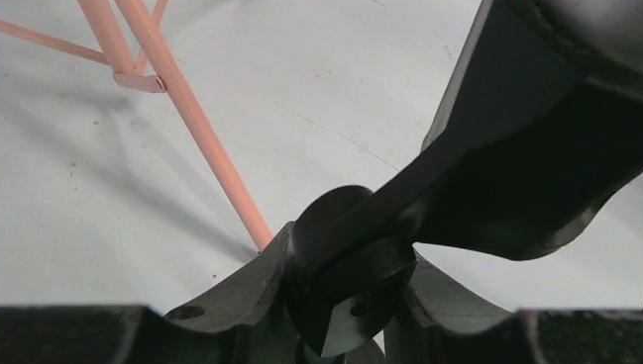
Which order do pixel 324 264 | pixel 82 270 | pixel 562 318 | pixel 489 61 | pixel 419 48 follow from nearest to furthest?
pixel 562 318 → pixel 489 61 → pixel 324 264 → pixel 82 270 → pixel 419 48

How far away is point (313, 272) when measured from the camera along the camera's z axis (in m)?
0.096

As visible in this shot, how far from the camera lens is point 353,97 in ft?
1.394

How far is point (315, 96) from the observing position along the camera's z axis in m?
0.424

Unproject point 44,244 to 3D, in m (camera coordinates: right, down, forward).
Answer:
(-0.208, 0.047, 0.333)

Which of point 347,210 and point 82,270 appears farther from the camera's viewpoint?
point 82,270

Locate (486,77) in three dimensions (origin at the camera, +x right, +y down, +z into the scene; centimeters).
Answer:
(2.8, -1.8, 7.1)

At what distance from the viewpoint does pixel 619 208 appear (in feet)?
1.191

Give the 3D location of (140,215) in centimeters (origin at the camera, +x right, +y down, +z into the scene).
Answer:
(-14.4, 2.6, 34.8)

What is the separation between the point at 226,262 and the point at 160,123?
15.6cm

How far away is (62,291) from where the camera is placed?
0.313 m

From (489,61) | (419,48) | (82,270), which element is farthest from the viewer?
(419,48)

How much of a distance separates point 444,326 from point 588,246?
345 millimetres

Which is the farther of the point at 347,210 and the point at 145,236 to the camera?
the point at 145,236

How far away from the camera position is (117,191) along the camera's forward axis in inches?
14.15

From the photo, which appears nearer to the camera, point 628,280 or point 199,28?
point 628,280

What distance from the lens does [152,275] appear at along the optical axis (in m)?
0.321

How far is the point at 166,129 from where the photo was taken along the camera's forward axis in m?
0.396

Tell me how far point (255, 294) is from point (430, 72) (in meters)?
0.407

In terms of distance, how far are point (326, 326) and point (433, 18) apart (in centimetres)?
47.8

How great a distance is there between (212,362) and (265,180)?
0.316m

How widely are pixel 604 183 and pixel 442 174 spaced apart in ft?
0.090

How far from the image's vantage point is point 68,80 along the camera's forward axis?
16.81 inches
